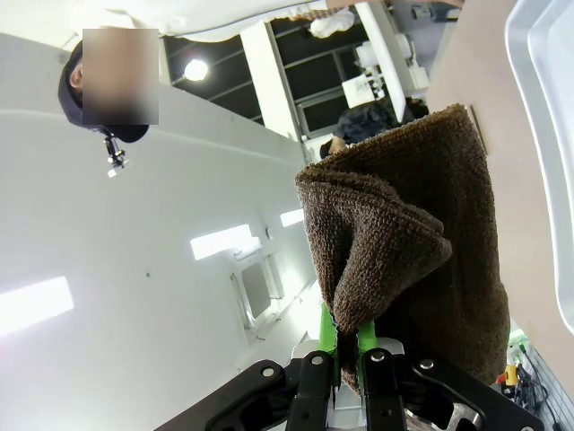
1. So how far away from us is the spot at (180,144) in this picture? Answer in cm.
265 cm
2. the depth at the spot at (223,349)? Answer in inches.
95 in
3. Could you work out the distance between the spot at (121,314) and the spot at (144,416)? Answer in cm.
62 cm
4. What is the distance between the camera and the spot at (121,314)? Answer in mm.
1677 mm
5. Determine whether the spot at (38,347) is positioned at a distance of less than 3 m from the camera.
yes
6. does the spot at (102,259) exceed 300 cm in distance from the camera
no
